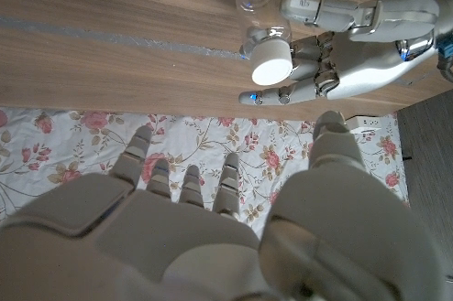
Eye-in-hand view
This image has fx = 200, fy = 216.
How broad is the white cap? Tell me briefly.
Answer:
32 millimetres wide.
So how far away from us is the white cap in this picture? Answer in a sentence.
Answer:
It's 174 millimetres away.
